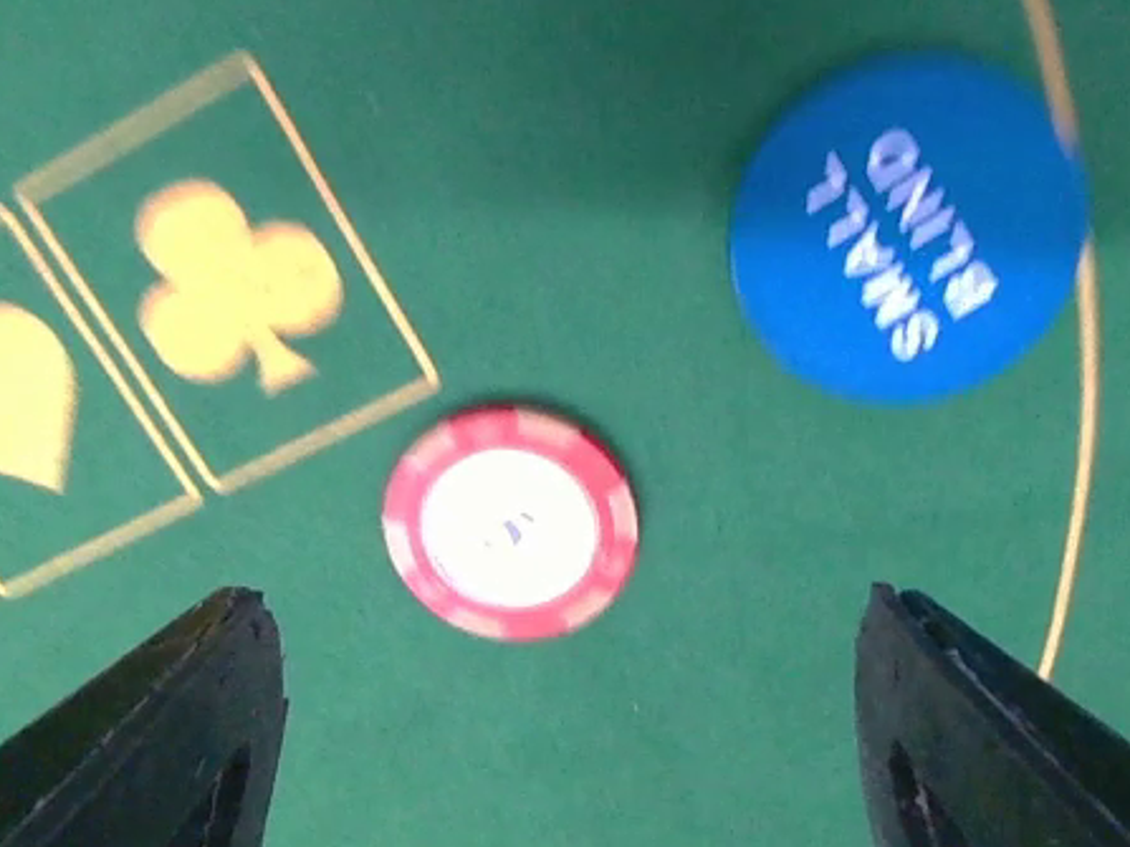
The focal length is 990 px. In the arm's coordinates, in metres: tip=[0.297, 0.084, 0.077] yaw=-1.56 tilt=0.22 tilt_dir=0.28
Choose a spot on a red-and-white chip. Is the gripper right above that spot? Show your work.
Red-and-white chip: pixel (511, 514)
Where the gripper would land: (591, 435)
Offset right in the image: about -0.012 m
Offset up in the image: about -0.013 m
Image right, in the arm's axes = (cos(yaw), sin(yaw)) = (cos(-1.56), sin(-1.56)) = (0.011, -1.000)
Image up, in the arm's axes = (-sin(yaw), cos(yaw)) = (1.000, 0.011)
Move = offset right * image right + offset up * image up = -0.012 * (0.011, -1.000) + (-0.013) * (1.000, 0.011) = (-0.013, 0.012) m
New position = tip + move = (0.297, 0.084) + (-0.013, 0.012) = (0.284, 0.096) m
Distance to move = sqrt((-0.013)^2 + 0.012^2) = 0.018 m
Lined up (within 0.02 m)? 0.018 < 0.02, so yes
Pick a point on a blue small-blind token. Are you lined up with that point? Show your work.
Blue small-blind token: pixel (908, 216)
Where the gripper would land: (591, 435)
Offset right in the image: about 0.043 m
Offset up in the image: about 0.036 m
Image right, in the arm's axes = (cos(yaw), sin(yaw)) = (cos(-1.56), sin(-1.56)) = (0.011, -1.000)
Image up, in the arm's axes = (-sin(yaw), cos(yaw)) = (1.000, 0.011)
Move = offset right * image right + offset up * image up = 0.043 * (0.011, -1.000) + 0.036 * (1.000, 0.011) = (0.036, -0.043) m
New position = tip + move = (0.297, 0.084) + (0.036, -0.043) = (0.333, 0.041) m
Distance to move = sqrt(0.036^2 + (-0.043)^2) = 0.056 m
Lined up (within 0.02 m)? 0.056 >= 0.02, so no
